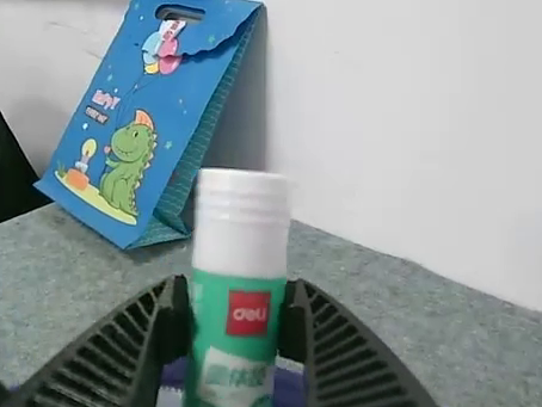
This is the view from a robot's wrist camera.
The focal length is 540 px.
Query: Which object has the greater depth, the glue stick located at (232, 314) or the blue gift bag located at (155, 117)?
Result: The more distant is the blue gift bag.
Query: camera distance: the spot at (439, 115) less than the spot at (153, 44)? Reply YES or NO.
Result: YES
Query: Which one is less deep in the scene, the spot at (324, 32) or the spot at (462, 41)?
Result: The spot at (462, 41).
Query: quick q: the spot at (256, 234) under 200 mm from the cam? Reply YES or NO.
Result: YES
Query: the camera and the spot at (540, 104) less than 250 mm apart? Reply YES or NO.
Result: NO
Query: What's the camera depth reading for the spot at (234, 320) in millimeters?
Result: About 117 mm from the camera.
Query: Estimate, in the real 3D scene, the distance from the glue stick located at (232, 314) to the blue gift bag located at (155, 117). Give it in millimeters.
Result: The distance is about 428 mm.
